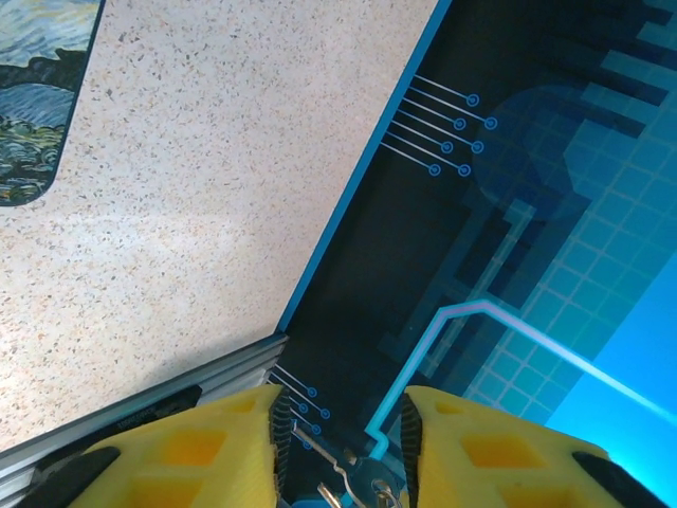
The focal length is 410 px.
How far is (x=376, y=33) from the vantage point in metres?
0.451

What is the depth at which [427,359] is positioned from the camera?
0.635 m

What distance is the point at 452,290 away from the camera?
24.20 inches

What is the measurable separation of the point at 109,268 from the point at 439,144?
474 mm

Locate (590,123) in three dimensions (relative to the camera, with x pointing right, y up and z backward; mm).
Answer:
(330, 170, -533)

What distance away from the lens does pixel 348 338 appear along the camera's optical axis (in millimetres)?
684

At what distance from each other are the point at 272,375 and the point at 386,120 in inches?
18.94

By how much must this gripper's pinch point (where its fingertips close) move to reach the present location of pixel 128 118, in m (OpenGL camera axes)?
(-0.135, 0.120, -0.166)

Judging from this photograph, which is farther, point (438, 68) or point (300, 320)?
point (300, 320)

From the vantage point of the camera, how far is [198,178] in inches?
13.41

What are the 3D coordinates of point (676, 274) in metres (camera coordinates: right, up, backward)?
(0.419, -0.026, -0.505)

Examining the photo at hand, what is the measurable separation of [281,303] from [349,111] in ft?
0.973

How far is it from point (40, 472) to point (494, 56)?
703mm

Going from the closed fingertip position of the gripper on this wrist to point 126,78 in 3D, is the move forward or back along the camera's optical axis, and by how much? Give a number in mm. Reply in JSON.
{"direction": "forward", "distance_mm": 152}

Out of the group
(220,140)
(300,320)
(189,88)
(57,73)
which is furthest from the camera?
(300,320)

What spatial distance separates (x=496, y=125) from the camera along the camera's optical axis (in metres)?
0.578

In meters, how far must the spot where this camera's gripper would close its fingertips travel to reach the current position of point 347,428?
0.656

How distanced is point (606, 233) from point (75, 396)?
2.043 feet

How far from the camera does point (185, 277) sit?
15.57 inches

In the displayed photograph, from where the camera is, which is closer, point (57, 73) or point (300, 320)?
point (57, 73)

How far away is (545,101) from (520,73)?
0.051 metres

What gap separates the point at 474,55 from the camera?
585 mm

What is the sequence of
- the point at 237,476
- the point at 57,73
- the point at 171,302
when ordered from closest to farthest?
the point at 237,476 → the point at 57,73 → the point at 171,302

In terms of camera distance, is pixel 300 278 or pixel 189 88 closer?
pixel 189 88

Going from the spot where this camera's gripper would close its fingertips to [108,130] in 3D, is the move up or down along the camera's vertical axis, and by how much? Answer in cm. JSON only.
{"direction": "up", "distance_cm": 11.0}

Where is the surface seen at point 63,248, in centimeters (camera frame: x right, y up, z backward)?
(-18.1, 0.3, -26.9)

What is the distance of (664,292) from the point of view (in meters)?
0.510
